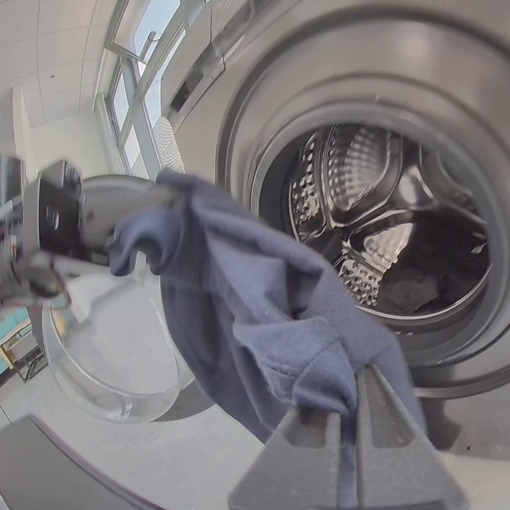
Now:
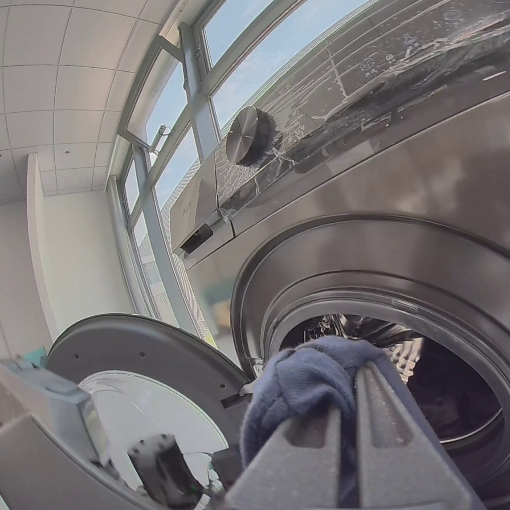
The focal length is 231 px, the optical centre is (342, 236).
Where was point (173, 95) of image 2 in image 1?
[164, 1]
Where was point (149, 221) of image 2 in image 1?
[141, 137]
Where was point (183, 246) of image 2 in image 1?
[171, 104]
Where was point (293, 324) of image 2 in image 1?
[277, 150]
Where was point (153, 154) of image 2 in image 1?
[142, 63]
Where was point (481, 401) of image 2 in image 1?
[462, 283]
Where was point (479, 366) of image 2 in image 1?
[468, 173]
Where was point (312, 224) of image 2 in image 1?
[303, 31]
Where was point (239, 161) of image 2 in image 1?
out of view
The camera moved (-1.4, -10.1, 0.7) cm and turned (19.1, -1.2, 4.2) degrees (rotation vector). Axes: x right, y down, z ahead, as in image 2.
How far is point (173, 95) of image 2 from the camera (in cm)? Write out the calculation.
Same point in image 1: (164, 1)
Lens distortion: too large to triangulate
Depth ~ 160.2 cm
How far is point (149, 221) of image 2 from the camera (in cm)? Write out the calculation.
Same point in image 1: (141, 137)
Lens distortion: too large to triangulate
Depth ~ 206.4 cm
